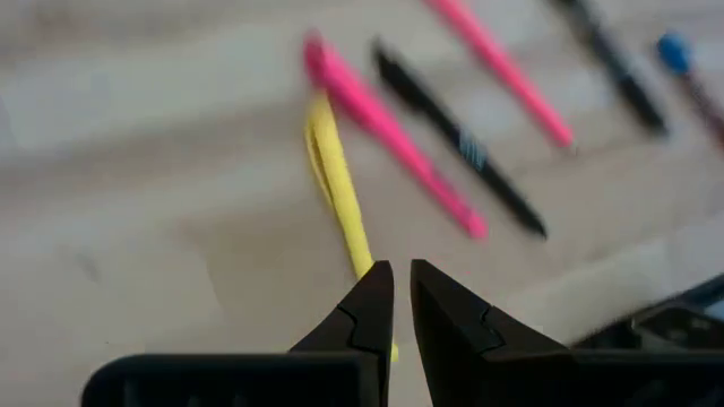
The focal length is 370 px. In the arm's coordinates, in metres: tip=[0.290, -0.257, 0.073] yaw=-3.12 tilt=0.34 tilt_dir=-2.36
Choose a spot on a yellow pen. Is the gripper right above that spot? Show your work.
Yellow pen: at (334, 185)
Going straight down, the gripper lands at: (345, 227)
Offset right in the image ~ -0.006 m
Offset up in the image ~ 0.022 m
Image right, in the arm's axes = (cos(yaw), sin(yaw)) = (cos(-3.12), sin(-3.12)) = (-1.000, -0.022)
Image up, in the arm's axes = (-sin(yaw), cos(yaw)) = (0.022, -1.000)
Move = offset right * image right + offset up * image up = -0.006 * (-1.000, -0.022) + 0.022 * (0.022, -1.000) = (0.006, -0.022) m
Goal = tip + move = (0.290, -0.257) + (0.006, -0.022) = (0.296, -0.279) m
Distance to move = sqrt(0.006**2 + (-0.022)**2) = 0.023 m
Lined up (within 0.02 m)? 0.023 >= 0.02, so no
